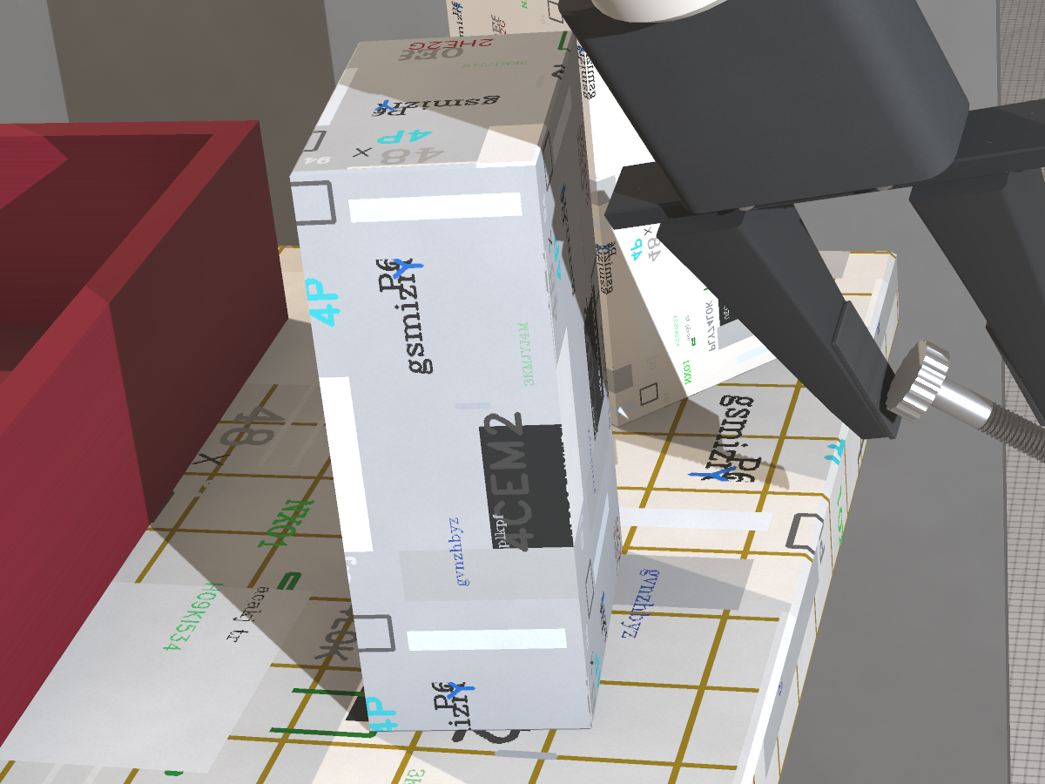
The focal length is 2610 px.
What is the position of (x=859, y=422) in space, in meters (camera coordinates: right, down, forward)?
(0.082, 0.007, 0.636)

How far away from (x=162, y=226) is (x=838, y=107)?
32.4cm

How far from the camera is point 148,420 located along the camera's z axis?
79.7 centimetres

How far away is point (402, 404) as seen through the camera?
0.639 meters

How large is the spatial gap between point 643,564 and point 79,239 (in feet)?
0.895

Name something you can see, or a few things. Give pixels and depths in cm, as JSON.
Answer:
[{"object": "box", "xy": [464, 378], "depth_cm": 63.4}]

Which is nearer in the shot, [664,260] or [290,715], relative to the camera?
[290,715]

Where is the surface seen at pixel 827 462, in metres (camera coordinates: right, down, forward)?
(0.093, 0.021, 0.793)

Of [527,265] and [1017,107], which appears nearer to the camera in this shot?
[1017,107]

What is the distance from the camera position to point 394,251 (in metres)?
0.620

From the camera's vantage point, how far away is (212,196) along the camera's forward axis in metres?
0.849

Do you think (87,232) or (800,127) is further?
(87,232)

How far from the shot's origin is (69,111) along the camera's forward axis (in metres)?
1.346

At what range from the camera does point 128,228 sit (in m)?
0.909

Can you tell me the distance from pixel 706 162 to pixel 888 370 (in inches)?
3.73

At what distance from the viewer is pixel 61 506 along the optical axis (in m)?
0.733

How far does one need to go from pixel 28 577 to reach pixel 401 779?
0.124 meters

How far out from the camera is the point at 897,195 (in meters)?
1.259
